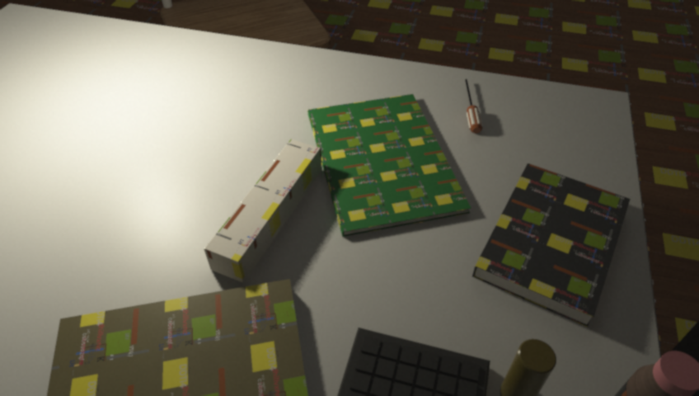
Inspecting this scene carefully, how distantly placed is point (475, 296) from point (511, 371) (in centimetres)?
11.9

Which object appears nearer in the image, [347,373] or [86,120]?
[347,373]

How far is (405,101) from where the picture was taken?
31.10 inches

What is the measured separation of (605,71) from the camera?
2259 mm

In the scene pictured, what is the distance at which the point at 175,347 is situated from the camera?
519 mm

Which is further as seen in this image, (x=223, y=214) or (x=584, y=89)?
(x=584, y=89)

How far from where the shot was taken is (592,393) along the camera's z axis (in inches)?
19.90

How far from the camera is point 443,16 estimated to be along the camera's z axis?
257.2 cm

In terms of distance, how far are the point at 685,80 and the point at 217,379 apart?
92.88 inches

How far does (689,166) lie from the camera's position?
1.876m

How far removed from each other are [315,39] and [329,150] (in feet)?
3.156

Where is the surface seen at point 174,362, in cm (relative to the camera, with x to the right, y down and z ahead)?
(-16.4, 15.4, 50.9)

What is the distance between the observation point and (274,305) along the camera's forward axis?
0.550 m

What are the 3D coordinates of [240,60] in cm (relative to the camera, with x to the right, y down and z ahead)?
(-17.7, -22.2, 88.1)

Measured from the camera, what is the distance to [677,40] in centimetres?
241.6

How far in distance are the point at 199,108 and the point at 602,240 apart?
56.6cm

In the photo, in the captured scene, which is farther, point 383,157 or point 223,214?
point 383,157
